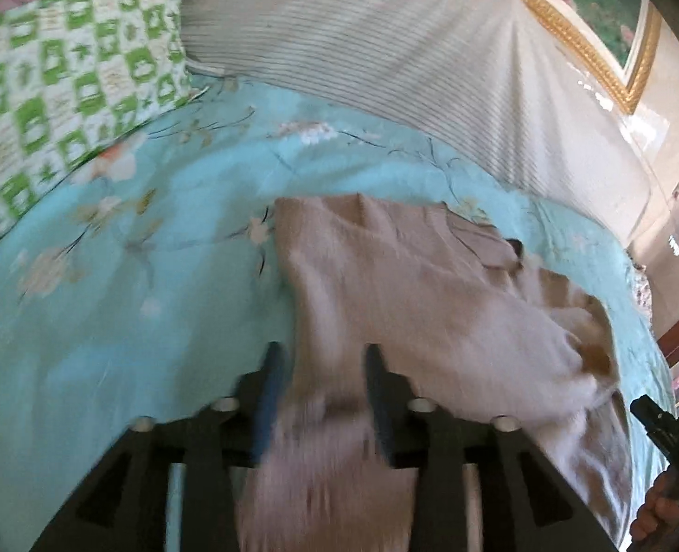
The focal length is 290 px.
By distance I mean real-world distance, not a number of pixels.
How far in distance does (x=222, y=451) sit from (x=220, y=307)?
129 millimetres

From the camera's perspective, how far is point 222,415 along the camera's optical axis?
0.07 meters

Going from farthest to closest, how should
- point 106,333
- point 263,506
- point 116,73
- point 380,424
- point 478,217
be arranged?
1. point 478,217
2. point 116,73
3. point 106,333
4. point 263,506
5. point 380,424

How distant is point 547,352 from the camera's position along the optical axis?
0.729 ft

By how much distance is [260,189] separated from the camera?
251 millimetres

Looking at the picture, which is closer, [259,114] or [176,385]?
[176,385]

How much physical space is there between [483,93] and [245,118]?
0.37 m

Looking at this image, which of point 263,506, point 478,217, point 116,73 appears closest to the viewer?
point 263,506

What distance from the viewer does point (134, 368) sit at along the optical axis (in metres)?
0.13

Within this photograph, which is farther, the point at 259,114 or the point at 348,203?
the point at 259,114

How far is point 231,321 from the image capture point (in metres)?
0.17

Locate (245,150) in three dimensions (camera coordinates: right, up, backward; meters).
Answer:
(-0.096, 0.130, -0.267)

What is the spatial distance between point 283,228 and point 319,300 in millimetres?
70

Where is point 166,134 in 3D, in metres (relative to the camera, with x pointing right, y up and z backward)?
(-0.193, 0.161, -0.254)

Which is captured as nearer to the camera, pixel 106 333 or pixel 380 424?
pixel 380 424

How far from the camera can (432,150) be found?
1.300 ft

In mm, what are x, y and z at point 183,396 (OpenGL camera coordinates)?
(-87, -68, -134)

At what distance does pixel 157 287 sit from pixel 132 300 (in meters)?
0.02

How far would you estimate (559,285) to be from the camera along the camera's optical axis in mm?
343

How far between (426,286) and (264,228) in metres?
0.14

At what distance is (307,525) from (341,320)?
132 millimetres

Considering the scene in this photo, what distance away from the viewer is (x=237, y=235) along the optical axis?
8.49 inches

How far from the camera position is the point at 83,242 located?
160 millimetres
